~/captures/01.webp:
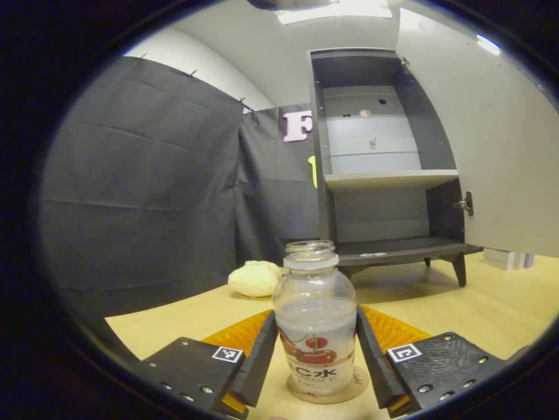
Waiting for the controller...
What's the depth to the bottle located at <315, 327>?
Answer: 97 mm
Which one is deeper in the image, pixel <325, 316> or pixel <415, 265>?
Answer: Pixel <415, 265>
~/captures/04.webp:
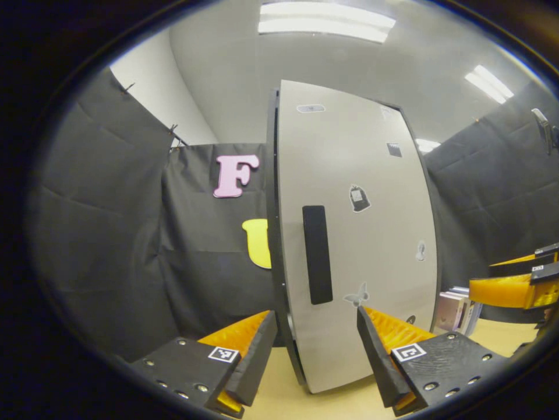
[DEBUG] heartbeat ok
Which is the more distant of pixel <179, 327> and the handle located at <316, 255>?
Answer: Pixel <179, 327>
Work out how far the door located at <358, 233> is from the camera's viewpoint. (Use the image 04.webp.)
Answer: 267 mm
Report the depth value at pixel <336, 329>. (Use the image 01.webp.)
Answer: 96 mm
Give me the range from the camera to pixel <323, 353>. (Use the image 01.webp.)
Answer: 92 mm
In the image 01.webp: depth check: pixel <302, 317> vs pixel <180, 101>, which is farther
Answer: Pixel <180, 101>
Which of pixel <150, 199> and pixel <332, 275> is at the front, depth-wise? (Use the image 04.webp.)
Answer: Pixel <332, 275>
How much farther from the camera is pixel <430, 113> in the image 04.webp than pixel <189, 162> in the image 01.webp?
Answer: 599 mm
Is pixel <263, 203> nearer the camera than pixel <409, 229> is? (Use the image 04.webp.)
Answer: No
